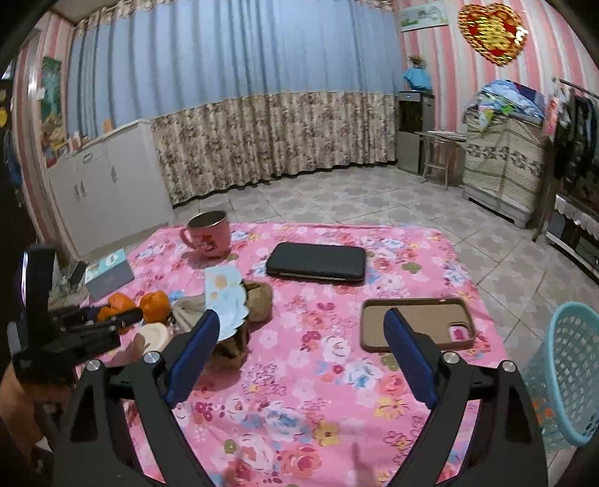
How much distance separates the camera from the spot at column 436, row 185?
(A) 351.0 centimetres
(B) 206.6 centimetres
B
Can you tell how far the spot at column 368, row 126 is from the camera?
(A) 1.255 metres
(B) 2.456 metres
B
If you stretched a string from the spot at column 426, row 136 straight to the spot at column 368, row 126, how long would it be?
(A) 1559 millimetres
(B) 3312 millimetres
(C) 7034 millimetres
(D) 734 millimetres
D
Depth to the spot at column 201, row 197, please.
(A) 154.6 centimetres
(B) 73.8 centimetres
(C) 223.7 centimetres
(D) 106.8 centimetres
C
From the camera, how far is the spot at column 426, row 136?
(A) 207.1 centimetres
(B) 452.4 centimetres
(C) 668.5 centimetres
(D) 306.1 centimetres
A
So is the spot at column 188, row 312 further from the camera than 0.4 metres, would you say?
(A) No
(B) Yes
A
